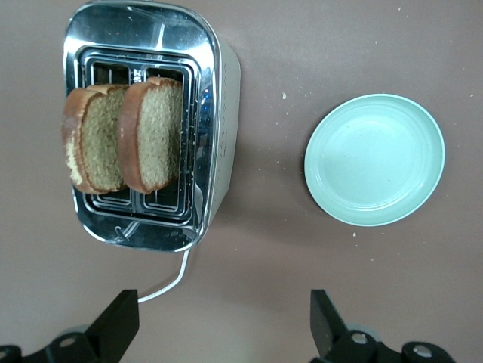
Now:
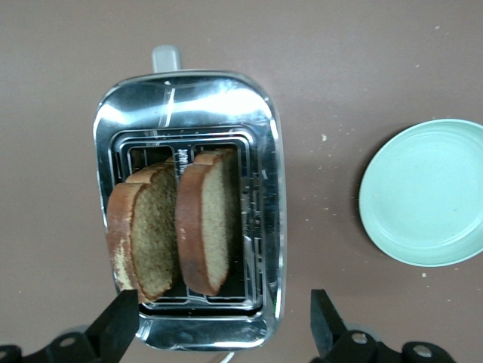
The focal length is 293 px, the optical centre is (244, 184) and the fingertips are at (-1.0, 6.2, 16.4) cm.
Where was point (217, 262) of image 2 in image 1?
[154, 168]
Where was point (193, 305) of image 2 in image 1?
[134, 208]
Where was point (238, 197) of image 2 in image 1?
[180, 120]
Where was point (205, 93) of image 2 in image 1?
[160, 22]
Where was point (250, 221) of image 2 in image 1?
[187, 141]
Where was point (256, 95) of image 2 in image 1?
[202, 31]
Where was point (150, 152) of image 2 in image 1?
[116, 75]
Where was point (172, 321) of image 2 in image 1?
[115, 218]
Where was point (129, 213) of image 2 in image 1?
[82, 110]
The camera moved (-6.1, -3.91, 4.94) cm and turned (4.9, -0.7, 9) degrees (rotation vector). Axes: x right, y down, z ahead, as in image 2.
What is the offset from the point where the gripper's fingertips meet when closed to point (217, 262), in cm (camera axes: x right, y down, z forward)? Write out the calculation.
In image 1: (154, 168)
Lens distortion: small
Corrected for the turn = (154, 168) rotated by (-4.9, 0.7, -9) degrees = (158, 207)
Parallax in x = 158 - 217 = -59 px
Pixels from centre = 158 - 244 = -86 px
Depth = (focal length · move right - pixels from centre · move ahead) / parallax = (293 · (-6.1) - (-86) · 4.94) / (-59) = (-1787.3 - (-424.84)) / (-59) = -1362.46 / (-59) = 23.1 cm
Right of the camera = (x - centre x) · depth / focal length = (217 - 244) · 23.1 / 293 = -2.1 cm
Down from the camera = (y - centre y) · depth / focal length = (262 - 184) · 23.1 / 293 = 6.1 cm
From the fingertips = (right, down, depth) - fingertips = (-2.1, 6.1, 23.1) - (-1.0, 6.2, 16.4) = (-1.1, -0.1, 6.7) cm
Between the fingers? no
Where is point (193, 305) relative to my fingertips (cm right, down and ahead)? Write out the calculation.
In image 1: (134, 208)
Lens distortion: small
Corrected for the turn = (134, 208) rotated by (-4.9, 0.7, -9) degrees = (144, 250)
Parallax in y = 250 - 305 = -55 px
Pixels from centre = 250 - 184 = 66 px
Depth = (focal length · move down - pixels from centre · move ahead) / parallax = (293 · (-3.91) - 66 · 4.94) / (-55) = (-1145.63 - 326.04) / (-55) = -1471.67 / (-55) = 26.8 cm
Right of the camera = (x - centre x) · depth / focal length = (193 - 244) · 26.8 / 293 = -4.7 cm
Down from the camera = (y - centre y) · depth / focal length = (305 - 184) · 26.8 / 293 = 11.1 cm
From the fingertips = (right, down, depth) - fingertips = (-4.7, 11.1, 26.8) - (-1.0, 6.2, 16.4) = (-3.7, 4.9, 10.4) cm
Between the fingers? no
